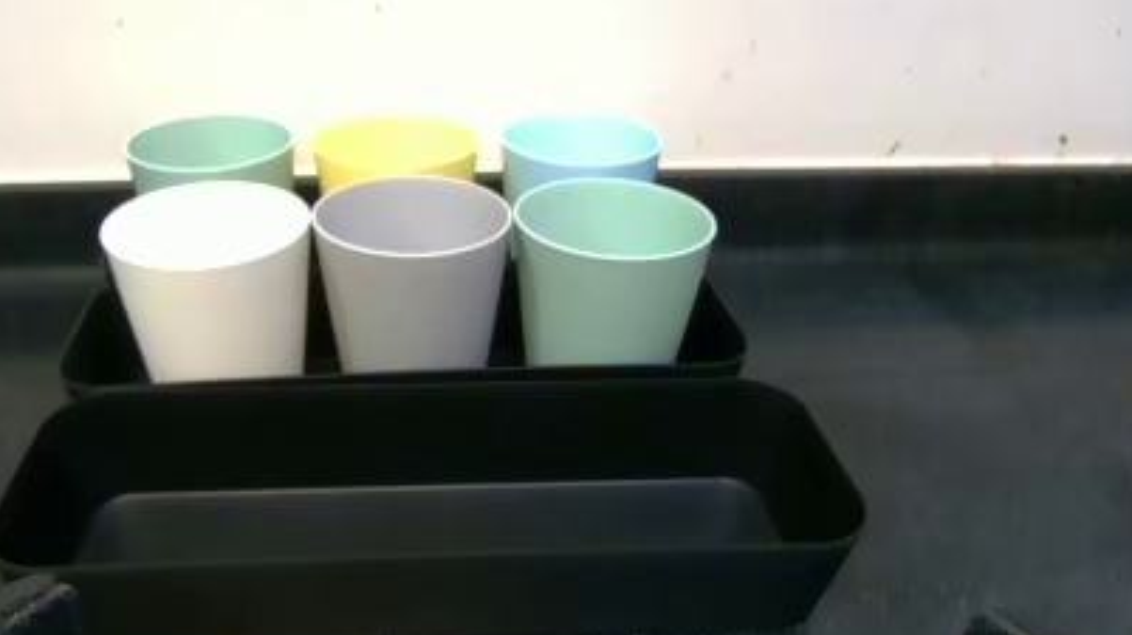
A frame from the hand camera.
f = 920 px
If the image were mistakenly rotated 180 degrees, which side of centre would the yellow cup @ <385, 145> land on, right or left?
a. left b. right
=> b.
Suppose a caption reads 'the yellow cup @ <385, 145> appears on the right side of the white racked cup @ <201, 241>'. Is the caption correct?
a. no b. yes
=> b.
